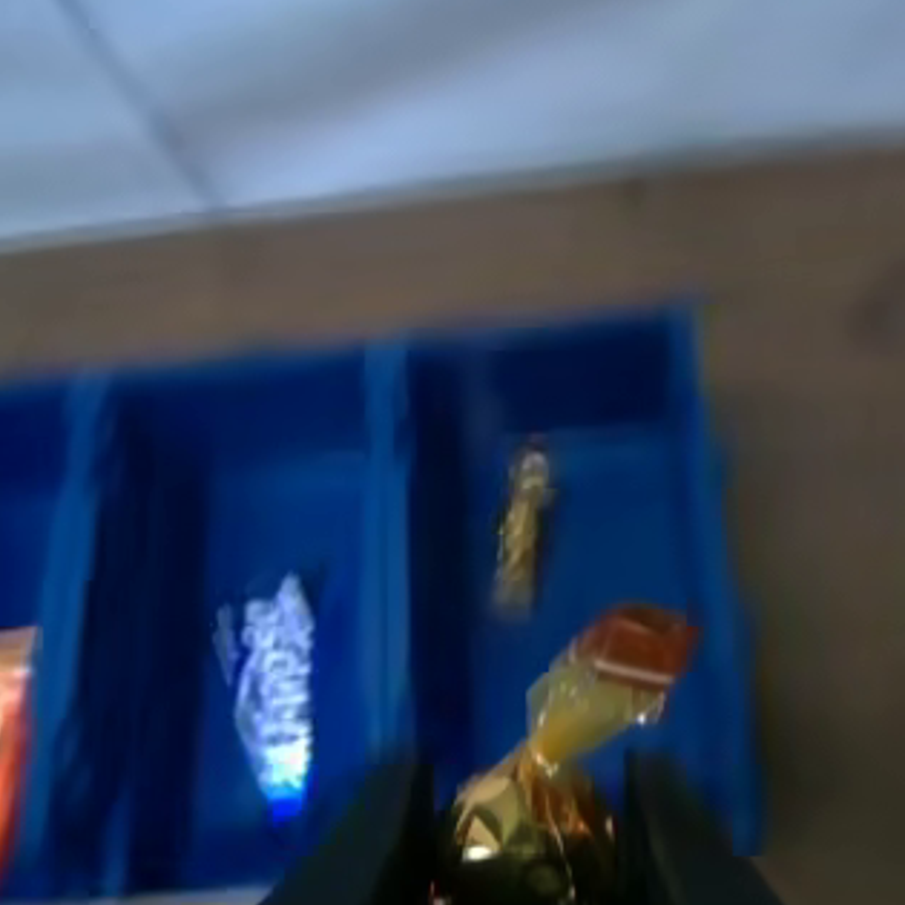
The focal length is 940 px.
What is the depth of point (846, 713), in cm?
31.9
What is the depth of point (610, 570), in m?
0.345
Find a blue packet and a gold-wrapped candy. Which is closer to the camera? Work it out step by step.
Blue packet: at (265, 644), depth: about 33.6 cm
Gold-wrapped candy: at (527, 900), depth: about 7.8 cm
Depths: 7.8 < 33.6
Closer to the camera: gold-wrapped candy
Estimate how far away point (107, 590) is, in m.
0.290
